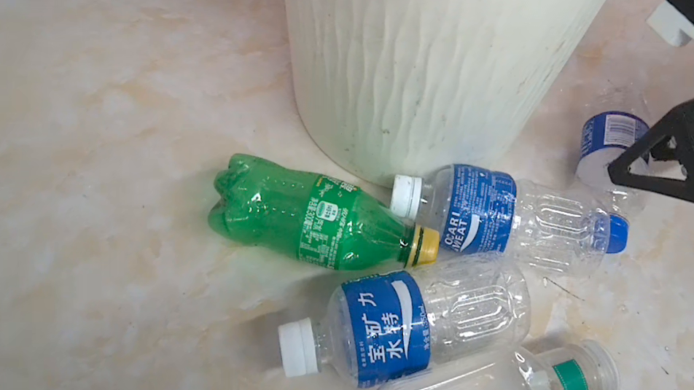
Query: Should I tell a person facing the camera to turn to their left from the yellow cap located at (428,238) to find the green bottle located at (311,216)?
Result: no
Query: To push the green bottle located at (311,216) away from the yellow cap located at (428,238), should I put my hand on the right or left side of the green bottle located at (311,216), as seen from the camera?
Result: right
